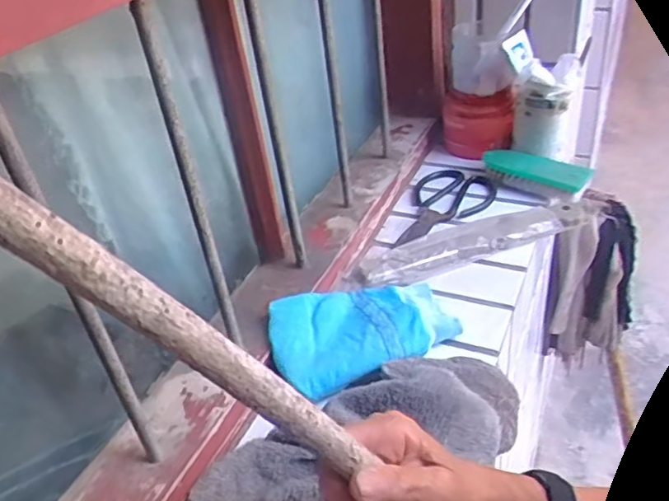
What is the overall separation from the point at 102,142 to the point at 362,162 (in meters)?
0.41

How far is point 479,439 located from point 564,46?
682 mm

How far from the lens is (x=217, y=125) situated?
0.60m

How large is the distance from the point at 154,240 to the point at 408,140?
430mm

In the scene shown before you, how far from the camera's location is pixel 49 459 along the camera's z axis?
58.7 centimetres

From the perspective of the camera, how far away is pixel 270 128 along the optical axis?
57.8 cm

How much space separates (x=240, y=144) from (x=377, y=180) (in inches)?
10.05

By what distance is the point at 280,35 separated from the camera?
2.523 feet

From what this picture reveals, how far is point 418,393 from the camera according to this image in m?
0.47

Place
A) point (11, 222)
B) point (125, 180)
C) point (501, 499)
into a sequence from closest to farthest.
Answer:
point (11, 222) → point (501, 499) → point (125, 180)

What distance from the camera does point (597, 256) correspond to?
40.19 inches

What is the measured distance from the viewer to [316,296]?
0.61 meters

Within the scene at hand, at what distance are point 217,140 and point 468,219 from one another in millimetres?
337

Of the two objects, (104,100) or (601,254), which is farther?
(601,254)

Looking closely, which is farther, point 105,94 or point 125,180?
point 125,180

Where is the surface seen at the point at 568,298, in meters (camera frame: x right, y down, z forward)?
(0.413, 0.085, 1.072)

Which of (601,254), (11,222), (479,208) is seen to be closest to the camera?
(11,222)

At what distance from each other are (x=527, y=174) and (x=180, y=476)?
0.56 m

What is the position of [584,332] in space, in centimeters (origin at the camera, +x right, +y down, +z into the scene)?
(46.7, 15.3, 113.2)

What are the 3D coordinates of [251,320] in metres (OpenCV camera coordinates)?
(-0.083, 0.070, 0.605)

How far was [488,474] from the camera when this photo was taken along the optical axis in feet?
1.20

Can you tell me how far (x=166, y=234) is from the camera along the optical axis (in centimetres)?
62.4

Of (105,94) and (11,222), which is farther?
(105,94)
